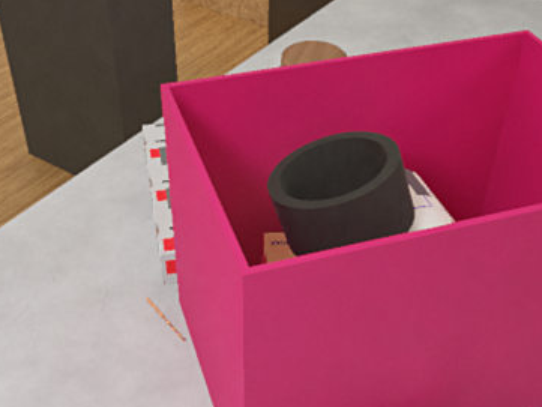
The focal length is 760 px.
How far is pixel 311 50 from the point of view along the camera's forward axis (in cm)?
79.3

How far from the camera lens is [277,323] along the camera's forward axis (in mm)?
416

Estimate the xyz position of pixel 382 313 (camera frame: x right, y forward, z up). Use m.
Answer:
(0.065, 0.441, -0.064)

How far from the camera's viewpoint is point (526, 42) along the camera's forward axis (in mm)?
605

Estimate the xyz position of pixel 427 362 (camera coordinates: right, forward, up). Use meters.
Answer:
(0.101, 0.488, -0.103)

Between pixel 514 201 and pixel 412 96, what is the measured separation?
0.144 m

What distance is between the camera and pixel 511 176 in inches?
26.03

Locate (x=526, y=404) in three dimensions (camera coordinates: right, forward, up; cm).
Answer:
(19.1, 56.7, -15.1)

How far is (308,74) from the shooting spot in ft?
1.838

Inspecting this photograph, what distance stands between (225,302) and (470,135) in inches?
12.24

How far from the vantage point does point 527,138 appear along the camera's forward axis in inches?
24.72

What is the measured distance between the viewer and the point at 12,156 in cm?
215.7

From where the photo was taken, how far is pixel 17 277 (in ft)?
2.264

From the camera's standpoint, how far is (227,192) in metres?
0.605
